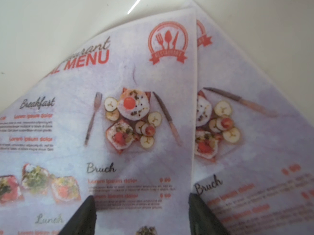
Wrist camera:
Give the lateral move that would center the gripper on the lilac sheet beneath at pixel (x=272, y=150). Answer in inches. 2.1 inches right to line up with the lilac sheet beneath at pixel (x=272, y=150).
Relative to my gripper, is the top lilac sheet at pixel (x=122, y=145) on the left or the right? Left, as far as I can tell.
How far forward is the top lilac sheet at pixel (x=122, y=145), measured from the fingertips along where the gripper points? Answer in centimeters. Looks like 1.3 centimeters.
